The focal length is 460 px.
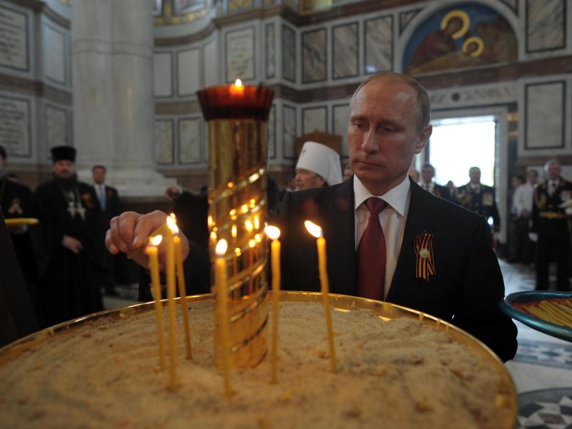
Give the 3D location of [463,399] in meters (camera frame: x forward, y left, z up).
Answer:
(0.59, -0.23, -0.24)

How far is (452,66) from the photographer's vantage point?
10547mm

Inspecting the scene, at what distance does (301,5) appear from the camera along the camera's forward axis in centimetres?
1203

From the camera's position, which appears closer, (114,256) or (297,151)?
(114,256)

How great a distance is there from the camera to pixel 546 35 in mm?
9577

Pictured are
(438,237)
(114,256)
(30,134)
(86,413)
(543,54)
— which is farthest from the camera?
(30,134)

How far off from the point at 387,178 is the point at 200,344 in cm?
103

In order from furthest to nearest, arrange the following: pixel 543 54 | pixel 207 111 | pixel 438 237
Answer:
pixel 543 54, pixel 438 237, pixel 207 111

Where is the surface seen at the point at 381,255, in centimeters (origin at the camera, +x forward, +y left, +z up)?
(159, -33, -14)

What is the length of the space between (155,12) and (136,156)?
366 inches

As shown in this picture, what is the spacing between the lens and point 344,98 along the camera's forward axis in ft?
38.2

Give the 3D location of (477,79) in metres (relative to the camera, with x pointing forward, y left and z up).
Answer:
(10.26, -4.32, 3.03)

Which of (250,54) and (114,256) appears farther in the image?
(250,54)

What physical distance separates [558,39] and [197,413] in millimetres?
11317

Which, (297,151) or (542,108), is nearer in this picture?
(542,108)

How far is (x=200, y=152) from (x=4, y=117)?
4.97 metres

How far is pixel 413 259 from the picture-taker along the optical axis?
5.01 ft

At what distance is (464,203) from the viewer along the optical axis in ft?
23.1

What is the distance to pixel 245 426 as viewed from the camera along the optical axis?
1.68 feet

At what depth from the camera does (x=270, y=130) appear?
1194cm

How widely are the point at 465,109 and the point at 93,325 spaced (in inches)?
425

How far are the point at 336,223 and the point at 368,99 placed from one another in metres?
0.46

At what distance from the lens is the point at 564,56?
9449 mm
